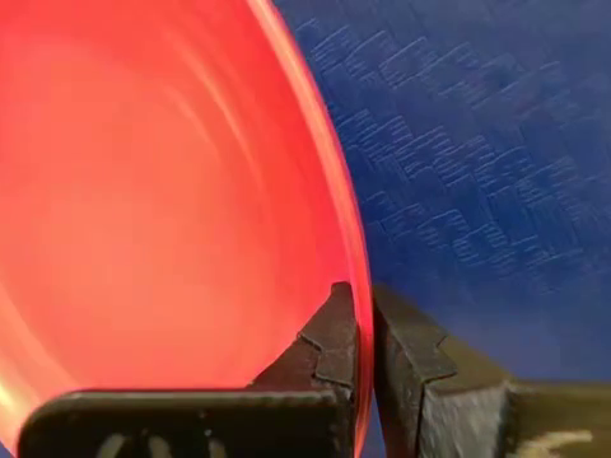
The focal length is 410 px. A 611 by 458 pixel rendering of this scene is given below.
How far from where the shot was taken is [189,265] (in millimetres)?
156

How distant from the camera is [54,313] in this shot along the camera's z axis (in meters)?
0.20

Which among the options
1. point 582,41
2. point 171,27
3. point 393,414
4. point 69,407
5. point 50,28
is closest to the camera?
point 69,407

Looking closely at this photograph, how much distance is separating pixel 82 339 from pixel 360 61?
0.559ft

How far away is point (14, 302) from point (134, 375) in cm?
7.9

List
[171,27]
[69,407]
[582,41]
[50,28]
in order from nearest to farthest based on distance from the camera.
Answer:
[69,407]
[582,41]
[171,27]
[50,28]

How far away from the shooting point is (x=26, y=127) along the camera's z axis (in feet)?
0.57

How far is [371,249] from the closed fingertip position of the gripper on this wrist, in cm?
3.4

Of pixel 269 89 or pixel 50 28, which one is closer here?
pixel 269 89

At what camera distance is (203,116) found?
0.14m

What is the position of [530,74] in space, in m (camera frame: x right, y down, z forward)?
(0.061, -0.042, 0.108)

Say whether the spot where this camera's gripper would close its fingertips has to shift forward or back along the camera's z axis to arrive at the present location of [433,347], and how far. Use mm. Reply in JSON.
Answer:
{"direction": "back", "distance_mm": 40}

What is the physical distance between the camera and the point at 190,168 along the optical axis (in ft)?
0.48

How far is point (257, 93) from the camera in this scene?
11.8 cm

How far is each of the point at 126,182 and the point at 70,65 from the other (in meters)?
0.05

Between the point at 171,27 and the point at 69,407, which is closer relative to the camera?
the point at 69,407

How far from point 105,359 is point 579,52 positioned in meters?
0.21

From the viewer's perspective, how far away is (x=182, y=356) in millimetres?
166

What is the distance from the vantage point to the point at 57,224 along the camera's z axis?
183 mm

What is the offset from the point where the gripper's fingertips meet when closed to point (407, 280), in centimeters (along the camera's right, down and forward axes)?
(1.9, -0.2, 2.8)

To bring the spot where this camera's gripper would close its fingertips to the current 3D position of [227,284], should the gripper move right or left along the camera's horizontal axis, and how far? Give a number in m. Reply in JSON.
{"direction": "left", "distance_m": 0.044}

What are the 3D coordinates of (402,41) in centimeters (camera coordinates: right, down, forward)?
(2.9, -5.6, 12.0)

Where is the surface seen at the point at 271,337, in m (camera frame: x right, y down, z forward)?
(-0.012, 0.038, 0.144)

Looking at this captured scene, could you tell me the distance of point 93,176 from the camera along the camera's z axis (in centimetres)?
16.6

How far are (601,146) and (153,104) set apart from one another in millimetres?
139

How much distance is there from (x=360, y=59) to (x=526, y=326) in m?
0.10

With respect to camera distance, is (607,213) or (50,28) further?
(50,28)
